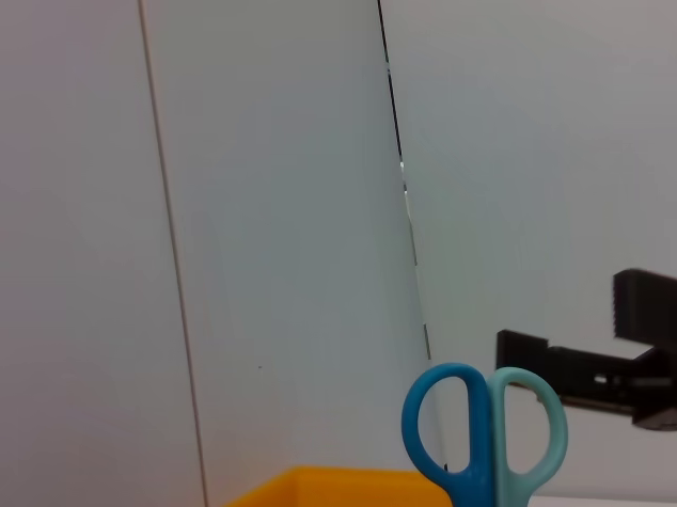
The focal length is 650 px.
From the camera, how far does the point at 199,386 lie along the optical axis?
0.471 meters

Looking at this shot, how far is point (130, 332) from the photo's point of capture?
16.76 inches

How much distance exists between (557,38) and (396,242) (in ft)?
0.938

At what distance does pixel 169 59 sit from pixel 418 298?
1.450ft

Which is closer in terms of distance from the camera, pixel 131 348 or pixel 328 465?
pixel 131 348

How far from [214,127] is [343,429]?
12.13 inches

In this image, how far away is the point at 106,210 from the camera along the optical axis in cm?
42.3

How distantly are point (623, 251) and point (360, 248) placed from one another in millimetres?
277

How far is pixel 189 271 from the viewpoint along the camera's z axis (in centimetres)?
48.0

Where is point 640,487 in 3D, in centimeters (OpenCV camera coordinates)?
(32.0, 24.9, 69.9)

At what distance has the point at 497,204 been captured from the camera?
762 mm

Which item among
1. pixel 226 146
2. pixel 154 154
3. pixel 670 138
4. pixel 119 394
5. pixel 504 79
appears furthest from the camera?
pixel 504 79

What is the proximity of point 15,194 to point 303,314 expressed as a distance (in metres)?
0.286

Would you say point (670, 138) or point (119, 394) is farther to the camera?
point (670, 138)

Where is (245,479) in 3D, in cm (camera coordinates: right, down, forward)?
(-7.1, 17.3, 49.9)

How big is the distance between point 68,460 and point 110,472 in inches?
1.22

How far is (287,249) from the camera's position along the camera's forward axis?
590 millimetres

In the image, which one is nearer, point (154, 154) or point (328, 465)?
point (154, 154)

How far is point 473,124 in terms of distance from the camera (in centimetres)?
77.0

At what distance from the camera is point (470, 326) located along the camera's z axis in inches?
30.98

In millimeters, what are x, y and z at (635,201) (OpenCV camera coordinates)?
(310, -55, 688)

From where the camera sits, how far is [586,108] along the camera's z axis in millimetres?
707

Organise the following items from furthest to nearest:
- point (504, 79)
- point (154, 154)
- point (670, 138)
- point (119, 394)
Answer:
point (504, 79), point (670, 138), point (154, 154), point (119, 394)
